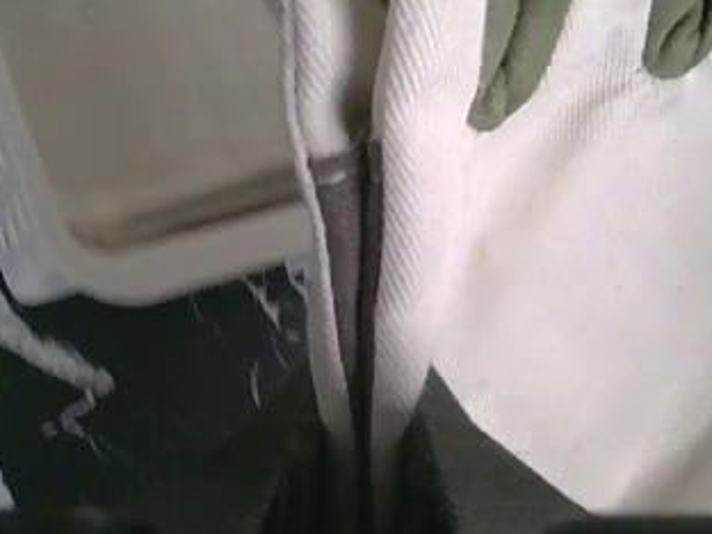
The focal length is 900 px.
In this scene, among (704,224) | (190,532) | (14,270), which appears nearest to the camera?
(190,532)

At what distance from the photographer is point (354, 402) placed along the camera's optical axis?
0.10 metres

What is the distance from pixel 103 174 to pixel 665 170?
140 millimetres

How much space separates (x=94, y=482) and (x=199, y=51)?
0.12 metres

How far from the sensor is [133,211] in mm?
229

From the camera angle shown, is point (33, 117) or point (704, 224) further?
point (33, 117)

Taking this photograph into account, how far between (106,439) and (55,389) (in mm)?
20

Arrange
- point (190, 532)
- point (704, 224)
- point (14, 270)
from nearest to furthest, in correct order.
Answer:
point (190, 532)
point (704, 224)
point (14, 270)

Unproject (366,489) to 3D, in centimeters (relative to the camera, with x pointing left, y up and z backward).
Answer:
(-0.1, -2.6, -10.6)

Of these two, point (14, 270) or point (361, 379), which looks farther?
point (14, 270)

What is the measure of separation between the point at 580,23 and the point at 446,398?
2.03 inches

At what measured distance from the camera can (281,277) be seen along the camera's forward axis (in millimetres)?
297

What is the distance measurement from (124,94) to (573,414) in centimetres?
13.7

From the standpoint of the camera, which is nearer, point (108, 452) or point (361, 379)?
point (361, 379)

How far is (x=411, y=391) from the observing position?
10.5 centimetres

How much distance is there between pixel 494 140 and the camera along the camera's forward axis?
0.396 ft

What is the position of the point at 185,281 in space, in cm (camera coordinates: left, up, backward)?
(4.6, -0.4, -24.6)

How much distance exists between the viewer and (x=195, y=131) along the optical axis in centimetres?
23.8

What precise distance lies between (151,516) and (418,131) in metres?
0.05

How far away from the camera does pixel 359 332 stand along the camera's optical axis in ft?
0.33

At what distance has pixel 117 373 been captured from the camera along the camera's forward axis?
0.26 m

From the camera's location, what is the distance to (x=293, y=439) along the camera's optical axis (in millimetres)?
101

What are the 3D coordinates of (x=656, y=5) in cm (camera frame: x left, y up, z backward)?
(-4.0, 3.5, -11.9)
